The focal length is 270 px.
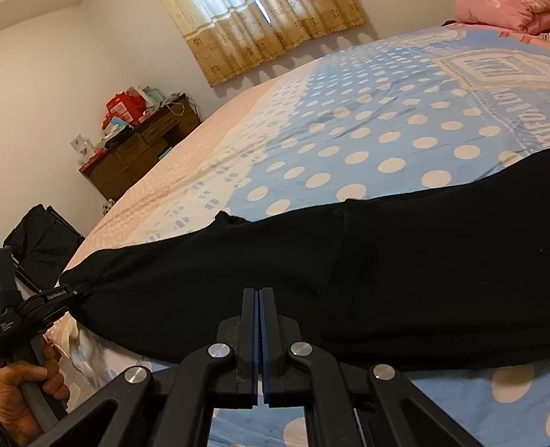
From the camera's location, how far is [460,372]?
4.42 inches

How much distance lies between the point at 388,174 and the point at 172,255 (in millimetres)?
268

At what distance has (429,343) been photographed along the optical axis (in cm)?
12.9

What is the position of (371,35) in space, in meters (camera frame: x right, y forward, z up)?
(0.821, 1.696, 1.528)

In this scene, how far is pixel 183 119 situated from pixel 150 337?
251.9 cm

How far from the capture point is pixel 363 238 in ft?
0.66

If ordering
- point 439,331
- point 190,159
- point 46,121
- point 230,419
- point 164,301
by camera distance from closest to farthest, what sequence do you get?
1. point 439,331
2. point 230,419
3. point 164,301
4. point 190,159
5. point 46,121

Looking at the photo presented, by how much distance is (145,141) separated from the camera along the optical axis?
6.315ft

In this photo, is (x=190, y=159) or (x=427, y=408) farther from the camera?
(x=190, y=159)

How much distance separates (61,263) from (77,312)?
5.419 ft

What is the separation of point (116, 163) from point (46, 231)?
76.9 centimetres

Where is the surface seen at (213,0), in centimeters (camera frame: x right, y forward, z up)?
(-48.0, 168.7, 195.4)

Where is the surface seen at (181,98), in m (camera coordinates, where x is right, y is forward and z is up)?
(-0.908, 2.351, 1.249)

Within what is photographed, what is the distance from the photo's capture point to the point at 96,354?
0.830 ft

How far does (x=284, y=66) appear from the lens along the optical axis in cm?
208.2

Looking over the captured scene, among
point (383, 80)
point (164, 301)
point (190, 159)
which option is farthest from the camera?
point (190, 159)

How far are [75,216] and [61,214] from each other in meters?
0.13

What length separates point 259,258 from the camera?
0.24m

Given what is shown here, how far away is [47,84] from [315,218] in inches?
109.99

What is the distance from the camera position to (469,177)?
0.20 metres

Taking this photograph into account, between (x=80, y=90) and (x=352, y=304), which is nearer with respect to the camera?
(x=352, y=304)

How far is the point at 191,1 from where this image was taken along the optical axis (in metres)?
1.71

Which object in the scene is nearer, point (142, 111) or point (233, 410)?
point (233, 410)
